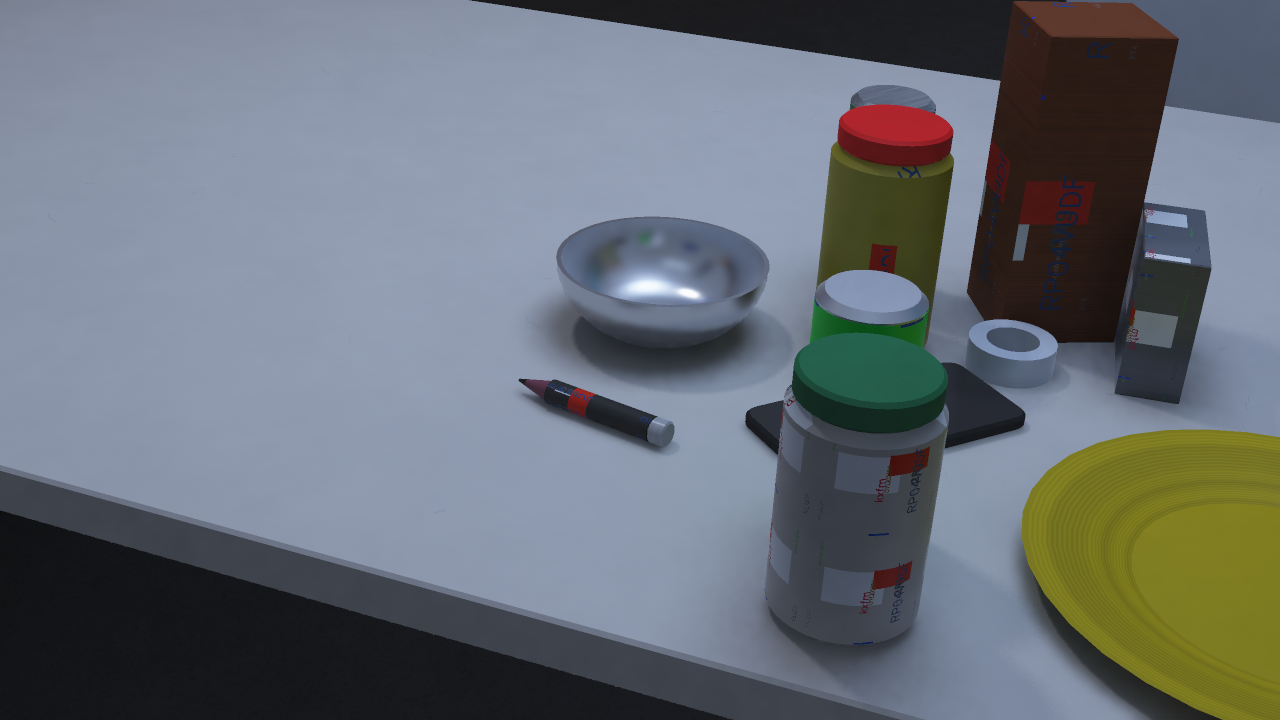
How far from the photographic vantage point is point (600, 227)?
99.3cm

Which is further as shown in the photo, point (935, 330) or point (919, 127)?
point (935, 330)

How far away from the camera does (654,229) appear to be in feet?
3.309

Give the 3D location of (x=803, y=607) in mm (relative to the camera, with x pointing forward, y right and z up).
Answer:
(695, 73, -111)

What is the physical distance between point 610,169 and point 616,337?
11.93 inches

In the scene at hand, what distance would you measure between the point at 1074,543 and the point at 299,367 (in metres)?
0.446

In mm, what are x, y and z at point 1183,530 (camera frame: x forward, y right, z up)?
(791, 277, -87)

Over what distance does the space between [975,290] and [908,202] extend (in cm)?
15.1

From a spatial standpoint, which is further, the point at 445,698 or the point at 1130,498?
the point at 445,698

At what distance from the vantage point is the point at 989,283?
98.8cm

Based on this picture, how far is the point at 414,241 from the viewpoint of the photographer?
107.0cm

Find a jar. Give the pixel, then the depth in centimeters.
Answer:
[856,487], 65.6 centimeters

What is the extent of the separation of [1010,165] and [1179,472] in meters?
0.224

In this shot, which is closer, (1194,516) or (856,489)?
(856,489)

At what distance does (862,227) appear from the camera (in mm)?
899

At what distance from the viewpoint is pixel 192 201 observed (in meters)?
1.114

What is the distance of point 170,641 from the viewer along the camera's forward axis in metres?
1.631

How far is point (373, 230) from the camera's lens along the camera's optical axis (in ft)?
3.553
